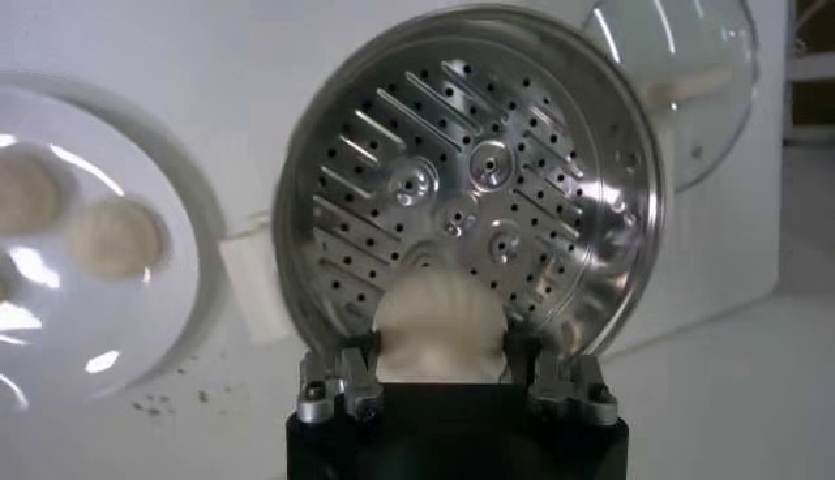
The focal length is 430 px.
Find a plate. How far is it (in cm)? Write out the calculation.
Pixel: (91, 330)
Endpoints: (99, 120), (99, 397)
Apparent size = 397 - 120 = 277 px
True size ≈ 29.0 cm
Depth = focal length * true size / apparent size = 430 * 29.0 / 277 = 45.0 cm
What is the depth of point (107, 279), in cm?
44.2
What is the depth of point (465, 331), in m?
0.241
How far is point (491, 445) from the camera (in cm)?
13.2
